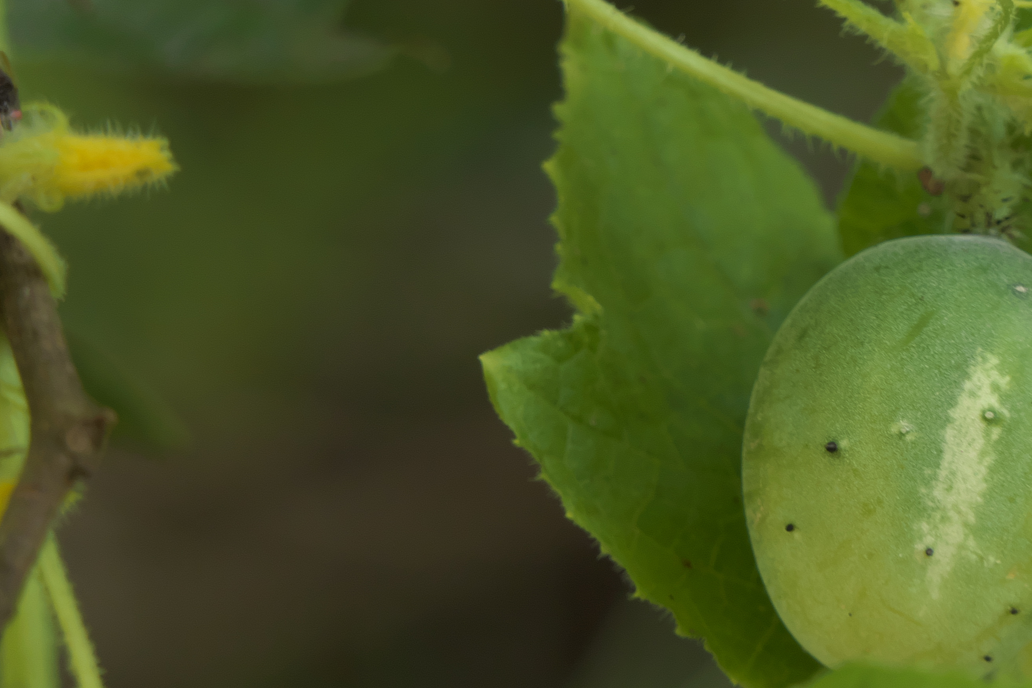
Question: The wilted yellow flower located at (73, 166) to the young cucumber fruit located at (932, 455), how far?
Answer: 9.1 centimetres

